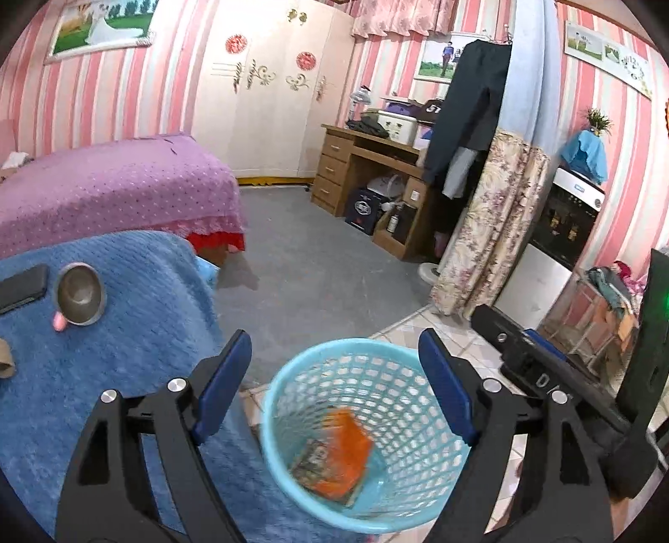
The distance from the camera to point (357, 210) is 2.02 m.
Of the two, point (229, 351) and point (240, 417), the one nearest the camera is point (229, 351).
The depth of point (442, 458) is 0.26 m.
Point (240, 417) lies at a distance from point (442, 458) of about 0.26 m.
